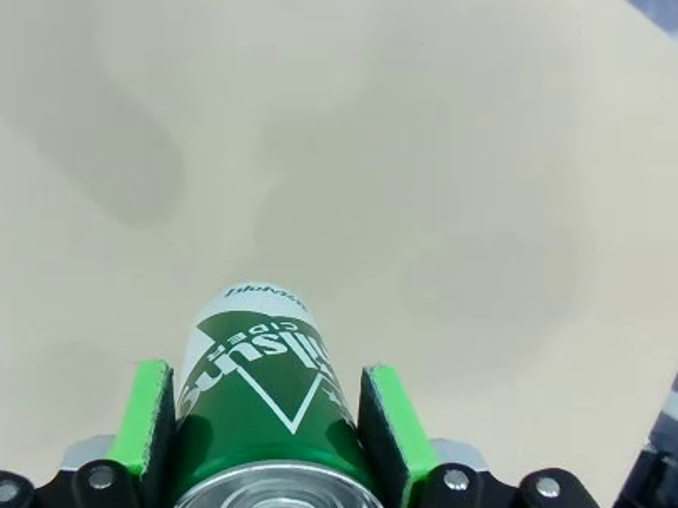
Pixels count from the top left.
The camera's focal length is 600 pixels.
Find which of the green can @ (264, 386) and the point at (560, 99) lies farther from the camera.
The point at (560, 99).
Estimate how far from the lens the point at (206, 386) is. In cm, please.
About 13.7 cm.
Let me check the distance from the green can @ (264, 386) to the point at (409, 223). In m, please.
About 0.239 m.
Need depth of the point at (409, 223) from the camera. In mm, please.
About 356 mm.
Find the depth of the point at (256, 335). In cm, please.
About 15.6 cm.
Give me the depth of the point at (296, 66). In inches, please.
About 12.8 in.
